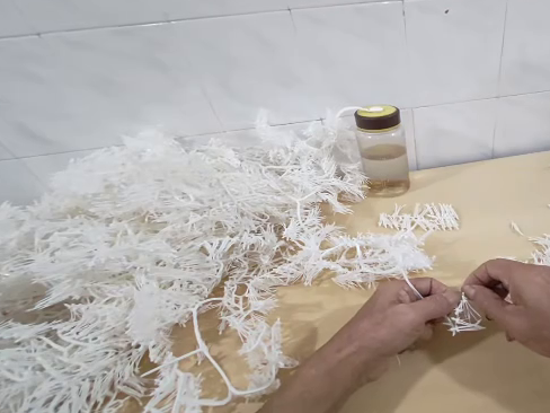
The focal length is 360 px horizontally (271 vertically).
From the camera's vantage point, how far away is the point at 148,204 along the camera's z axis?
0.423 metres

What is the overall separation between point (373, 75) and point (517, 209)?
1.118 feet

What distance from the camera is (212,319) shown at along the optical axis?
1.484 ft

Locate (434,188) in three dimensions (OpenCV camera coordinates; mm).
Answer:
(258, -38, 549)

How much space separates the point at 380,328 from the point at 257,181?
29.6 cm

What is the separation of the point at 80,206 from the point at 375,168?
36.6cm

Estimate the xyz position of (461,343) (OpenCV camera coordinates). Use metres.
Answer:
(0.172, 0.171, 0.319)

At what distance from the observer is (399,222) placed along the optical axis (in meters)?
0.487

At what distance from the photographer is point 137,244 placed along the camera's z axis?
0.441 metres

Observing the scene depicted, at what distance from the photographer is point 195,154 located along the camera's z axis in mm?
532

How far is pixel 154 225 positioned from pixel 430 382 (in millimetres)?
348

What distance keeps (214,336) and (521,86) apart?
0.625 metres

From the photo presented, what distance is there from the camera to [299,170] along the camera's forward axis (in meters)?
0.552

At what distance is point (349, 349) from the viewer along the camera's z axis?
0.292m

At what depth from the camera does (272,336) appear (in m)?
0.376

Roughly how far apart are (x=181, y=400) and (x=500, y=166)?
57.5 cm

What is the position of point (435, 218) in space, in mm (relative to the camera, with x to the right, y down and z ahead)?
(222, 25, 472)

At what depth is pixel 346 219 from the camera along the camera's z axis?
0.538 m
